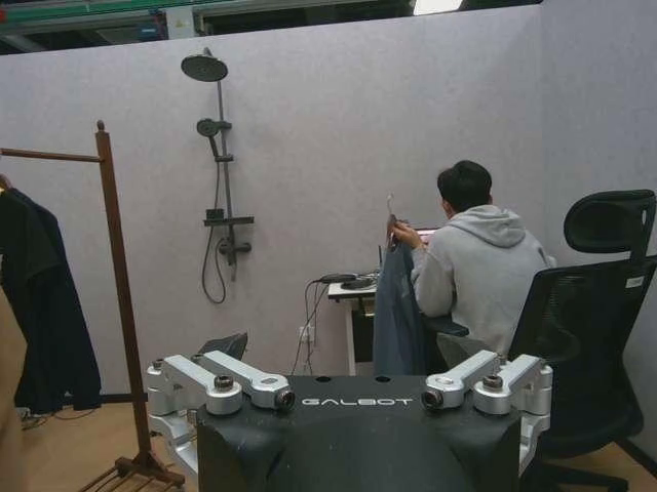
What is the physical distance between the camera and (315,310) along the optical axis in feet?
7.33

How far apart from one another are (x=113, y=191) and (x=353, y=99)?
140.4cm

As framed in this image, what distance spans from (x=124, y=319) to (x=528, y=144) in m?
2.38

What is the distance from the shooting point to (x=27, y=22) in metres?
3.25

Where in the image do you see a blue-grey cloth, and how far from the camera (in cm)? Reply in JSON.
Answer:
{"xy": [395, 318], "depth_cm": 134.5}

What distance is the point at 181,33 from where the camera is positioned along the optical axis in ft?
11.27

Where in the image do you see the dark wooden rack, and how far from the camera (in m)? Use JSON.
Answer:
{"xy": [124, 297], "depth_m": 1.489}

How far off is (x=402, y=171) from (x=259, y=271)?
108.0 cm

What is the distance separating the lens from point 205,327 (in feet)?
7.43

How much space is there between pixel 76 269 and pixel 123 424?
97.6 centimetres

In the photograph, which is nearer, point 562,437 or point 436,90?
point 562,437

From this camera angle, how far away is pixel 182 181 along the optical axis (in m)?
2.19

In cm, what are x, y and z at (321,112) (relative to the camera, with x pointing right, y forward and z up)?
(-3.9, 216.8, 72.6)

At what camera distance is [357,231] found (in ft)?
7.28

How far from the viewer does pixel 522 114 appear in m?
2.17

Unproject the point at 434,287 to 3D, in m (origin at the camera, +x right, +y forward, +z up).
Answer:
(0.382, 1.284, -0.201)

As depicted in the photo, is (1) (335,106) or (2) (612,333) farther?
(1) (335,106)

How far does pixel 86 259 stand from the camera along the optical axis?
2203 mm
